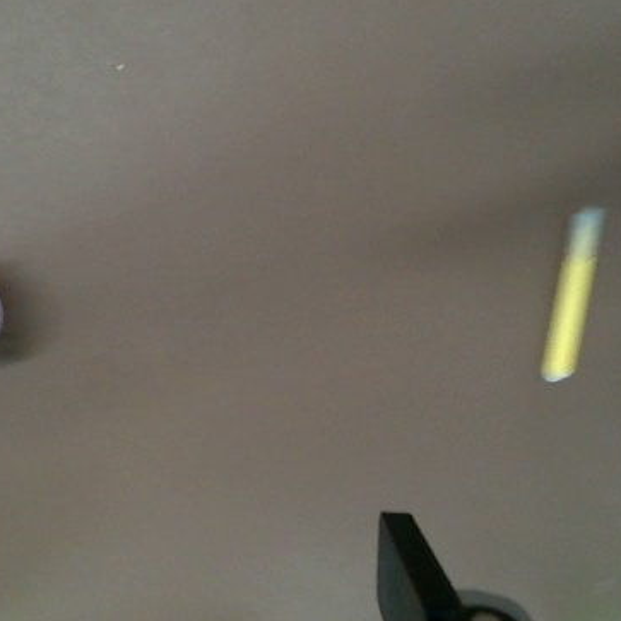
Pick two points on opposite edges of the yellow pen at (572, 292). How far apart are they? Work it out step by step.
Actual size: about 13.4 cm
Endpoints: (556, 380), (589, 207)
Size in the image = sqrt((589 - 556)^2 + (380 - 207)^2) = 176 px
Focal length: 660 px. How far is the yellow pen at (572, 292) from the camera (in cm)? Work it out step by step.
Depth = focal length * actual size / size in the image = 660 * 13.4 / 176 = 50.2 cm
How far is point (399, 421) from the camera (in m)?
0.55
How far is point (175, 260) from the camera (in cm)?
53.6
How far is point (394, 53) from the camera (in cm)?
45.3
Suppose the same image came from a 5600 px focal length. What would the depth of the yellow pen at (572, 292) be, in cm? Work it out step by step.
Depth = focal length * actual size / size in the image = 5600 * 13.4 / 176 = 426.4 cm
